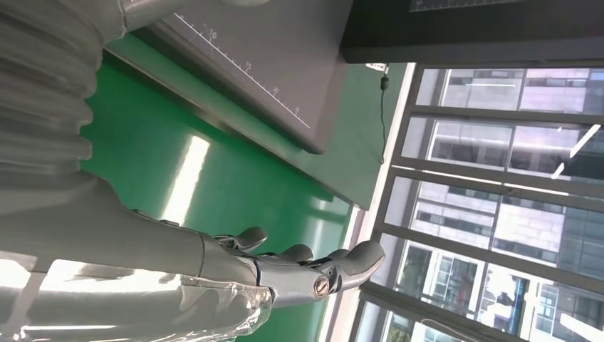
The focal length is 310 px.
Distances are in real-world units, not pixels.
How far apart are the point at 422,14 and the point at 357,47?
89mm

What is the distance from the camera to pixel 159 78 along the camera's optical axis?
26.6 cm

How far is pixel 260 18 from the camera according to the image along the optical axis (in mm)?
303

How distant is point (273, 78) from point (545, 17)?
29.6 centimetres

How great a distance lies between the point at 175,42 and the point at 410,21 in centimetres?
30.3

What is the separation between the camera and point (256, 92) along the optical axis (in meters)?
0.319

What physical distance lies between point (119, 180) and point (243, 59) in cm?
16.5

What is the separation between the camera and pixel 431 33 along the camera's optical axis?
38.0cm

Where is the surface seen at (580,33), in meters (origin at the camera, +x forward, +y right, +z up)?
(0.306, 0.281, 0.143)

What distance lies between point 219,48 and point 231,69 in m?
0.022

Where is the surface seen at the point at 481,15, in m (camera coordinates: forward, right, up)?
(0.355, 0.212, 0.187)

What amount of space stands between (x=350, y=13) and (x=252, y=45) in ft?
0.710

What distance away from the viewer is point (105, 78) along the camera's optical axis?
26.0cm

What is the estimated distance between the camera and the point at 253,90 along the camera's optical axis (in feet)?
1.035

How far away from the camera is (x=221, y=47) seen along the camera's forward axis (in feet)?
0.891

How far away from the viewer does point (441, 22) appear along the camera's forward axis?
1.238 ft

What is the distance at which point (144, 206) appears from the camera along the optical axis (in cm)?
31.4

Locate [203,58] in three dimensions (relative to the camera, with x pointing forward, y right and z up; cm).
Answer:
(26.2, -8.4, 10.0)
